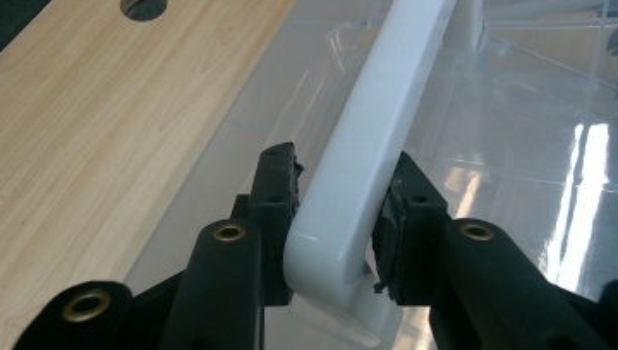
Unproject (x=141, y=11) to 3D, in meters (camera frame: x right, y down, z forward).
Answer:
(-0.183, -0.179, 0.403)

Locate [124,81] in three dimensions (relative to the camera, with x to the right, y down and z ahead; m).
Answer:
(-0.183, -0.093, 0.365)

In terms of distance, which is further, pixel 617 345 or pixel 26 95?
pixel 26 95

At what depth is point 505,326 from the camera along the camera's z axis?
52mm

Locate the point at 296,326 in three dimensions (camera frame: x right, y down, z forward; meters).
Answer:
(-0.011, 0.124, 0.300)

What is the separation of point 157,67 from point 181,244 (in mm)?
184

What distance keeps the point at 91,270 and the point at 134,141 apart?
119mm

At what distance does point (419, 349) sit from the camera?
0.298 meters

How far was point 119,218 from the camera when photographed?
0.317 metres

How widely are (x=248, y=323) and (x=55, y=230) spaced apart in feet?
1.075

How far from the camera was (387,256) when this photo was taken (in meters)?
0.088

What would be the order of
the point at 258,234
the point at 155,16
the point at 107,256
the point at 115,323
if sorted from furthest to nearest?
the point at 155,16 > the point at 107,256 > the point at 258,234 > the point at 115,323

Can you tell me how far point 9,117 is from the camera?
339 mm

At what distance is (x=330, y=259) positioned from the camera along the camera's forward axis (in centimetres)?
8.3

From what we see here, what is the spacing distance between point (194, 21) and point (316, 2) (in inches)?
5.44

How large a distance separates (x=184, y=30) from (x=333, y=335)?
33.7 cm

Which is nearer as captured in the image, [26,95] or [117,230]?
[117,230]

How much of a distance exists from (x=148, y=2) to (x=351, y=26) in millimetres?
226

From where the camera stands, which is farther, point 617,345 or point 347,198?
point 347,198

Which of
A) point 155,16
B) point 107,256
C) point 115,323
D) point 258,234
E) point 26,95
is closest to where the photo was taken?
point 115,323

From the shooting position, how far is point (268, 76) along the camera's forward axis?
383mm

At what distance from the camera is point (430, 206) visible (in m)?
0.081

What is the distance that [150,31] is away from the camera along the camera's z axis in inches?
15.32
